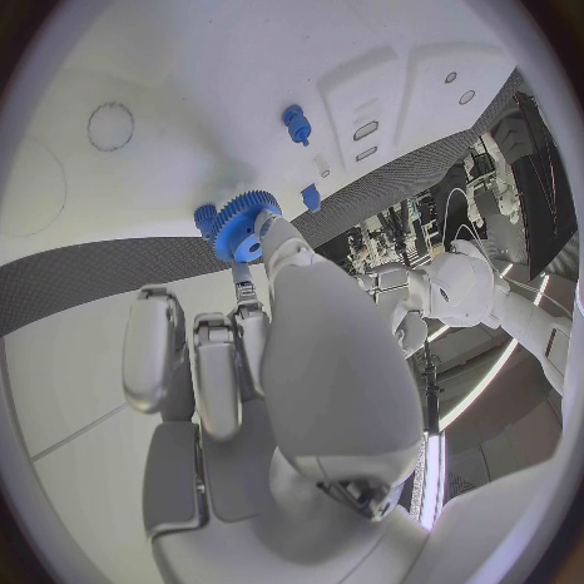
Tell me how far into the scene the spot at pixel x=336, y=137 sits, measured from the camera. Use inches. 4.7 in
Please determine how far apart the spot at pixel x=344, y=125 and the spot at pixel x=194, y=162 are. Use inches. 4.4 in
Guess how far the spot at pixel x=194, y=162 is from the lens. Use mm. 90 mm
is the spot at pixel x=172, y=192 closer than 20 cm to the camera yep
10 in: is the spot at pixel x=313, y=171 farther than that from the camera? nope
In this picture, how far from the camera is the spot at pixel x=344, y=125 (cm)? 10.6 cm
